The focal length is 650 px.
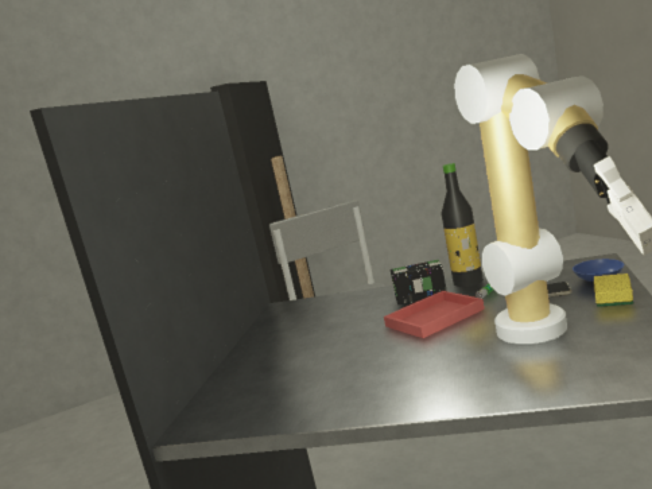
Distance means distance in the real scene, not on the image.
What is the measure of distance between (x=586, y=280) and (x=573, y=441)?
1.012m

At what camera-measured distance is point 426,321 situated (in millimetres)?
1424

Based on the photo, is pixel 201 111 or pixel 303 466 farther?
pixel 303 466

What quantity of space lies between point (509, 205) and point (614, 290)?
0.321 metres

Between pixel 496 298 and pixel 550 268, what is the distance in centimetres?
29.5

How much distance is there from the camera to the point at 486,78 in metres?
1.097

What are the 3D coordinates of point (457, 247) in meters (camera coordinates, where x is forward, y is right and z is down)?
(1.581, 0.321, 0.007)

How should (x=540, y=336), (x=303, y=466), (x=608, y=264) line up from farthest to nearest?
(x=303, y=466)
(x=608, y=264)
(x=540, y=336)

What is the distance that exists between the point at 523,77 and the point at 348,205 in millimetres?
1805

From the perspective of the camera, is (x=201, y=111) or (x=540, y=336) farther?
(x=201, y=111)

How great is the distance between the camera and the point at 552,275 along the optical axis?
47.63 inches

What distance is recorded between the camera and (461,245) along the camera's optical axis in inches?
62.07

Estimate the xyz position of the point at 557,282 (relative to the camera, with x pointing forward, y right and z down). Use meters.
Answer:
(1.494, 0.536, 0.088)

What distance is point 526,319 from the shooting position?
3.989 ft

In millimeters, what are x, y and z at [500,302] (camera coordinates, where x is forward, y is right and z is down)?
(1446, 392, 130)

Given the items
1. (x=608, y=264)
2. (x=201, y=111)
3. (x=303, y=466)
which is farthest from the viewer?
(x=303, y=466)

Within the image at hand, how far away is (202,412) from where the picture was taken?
1.224 metres

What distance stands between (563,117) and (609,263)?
0.584 m

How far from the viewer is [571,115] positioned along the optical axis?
1023mm

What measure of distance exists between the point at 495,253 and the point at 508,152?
189 millimetres

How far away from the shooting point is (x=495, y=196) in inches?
46.58

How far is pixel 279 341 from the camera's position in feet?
4.954

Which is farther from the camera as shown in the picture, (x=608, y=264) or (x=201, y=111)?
(x=201, y=111)
